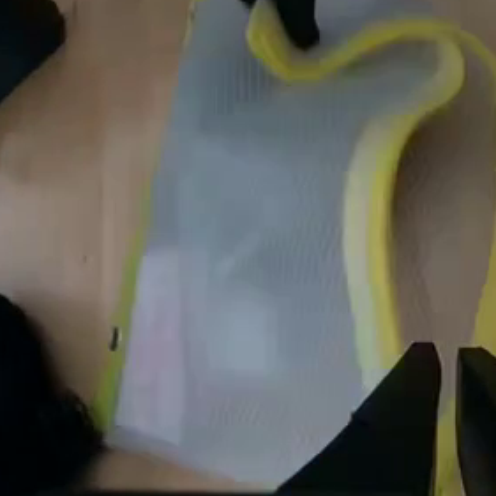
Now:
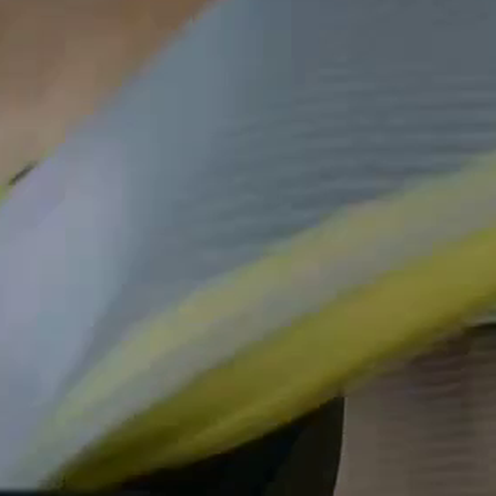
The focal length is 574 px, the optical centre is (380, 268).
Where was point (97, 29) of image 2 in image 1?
[171, 69]
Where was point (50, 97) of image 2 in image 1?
[150, 124]
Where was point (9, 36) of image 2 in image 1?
[114, 84]
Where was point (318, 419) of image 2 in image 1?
on the gripper
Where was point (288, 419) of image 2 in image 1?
on the gripper
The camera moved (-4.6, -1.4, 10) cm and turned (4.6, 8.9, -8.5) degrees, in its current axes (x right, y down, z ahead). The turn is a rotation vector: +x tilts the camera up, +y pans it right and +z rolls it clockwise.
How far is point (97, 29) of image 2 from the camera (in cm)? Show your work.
Match in image 1: (171, 69)
Lens distortion: small
Without the rotation = (171, 69) rotated by (-4.6, -8.9, 8.5) degrees = (102, 72)
Shift in y = 72 - 29 = 43 px
Pixels from centre = 72 - 268 = -196 px
Depth = (focal length * move down - pixels from centre * move ahead) / shift = (574 * (-1.4) - (-196) * 10) / 43 = (-803.6 - (-1960)) / 43 = 1156.4 / 43 = 26.9 cm
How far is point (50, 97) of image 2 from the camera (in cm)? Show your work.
Match in image 1: (150, 124)
Lens distortion: small
Without the rotation = (150, 124) rotated by (-4.6, -8.9, 8.5) degrees = (68, 122)
Shift in y = 122 - 97 = 25 px
Pixels from centre = 122 - 268 = -146 px
Depth = (focal length * move down - pixels from centre * move ahead) / shift = (574 * (-1.4) - (-146) * 10) / 25 = (-803.6 - (-1460)) / 25 = 656.4 / 25 = 26.3 cm
